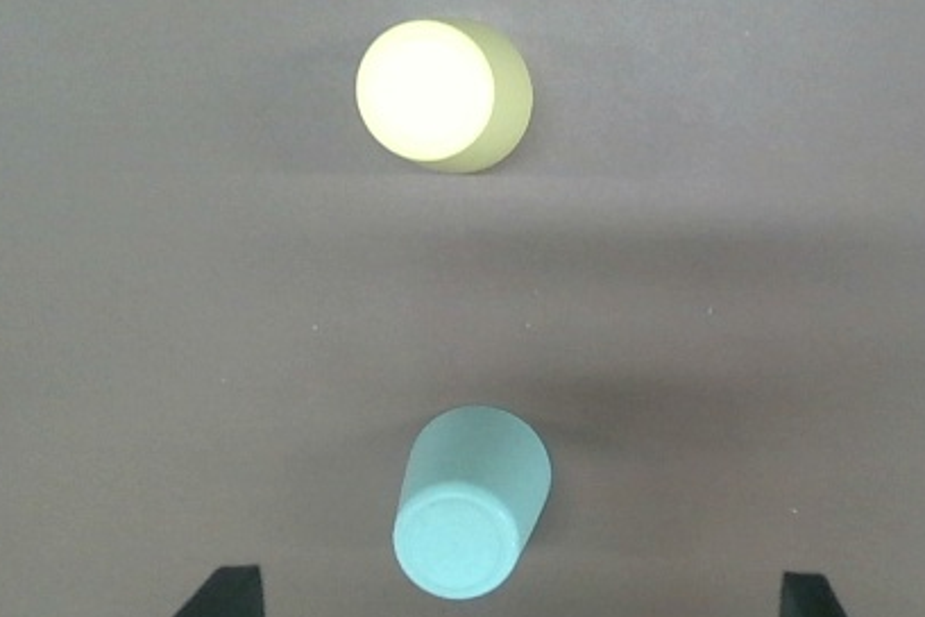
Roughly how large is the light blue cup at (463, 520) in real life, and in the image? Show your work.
Real size ≈ 9.8 cm
Opposite edges: (438, 596), (500, 411)
Apparent size = √((500 − 438)² + (596 − 411)²) = 195 px
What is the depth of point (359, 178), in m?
0.444
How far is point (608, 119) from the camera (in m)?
0.436
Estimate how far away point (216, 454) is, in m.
0.470
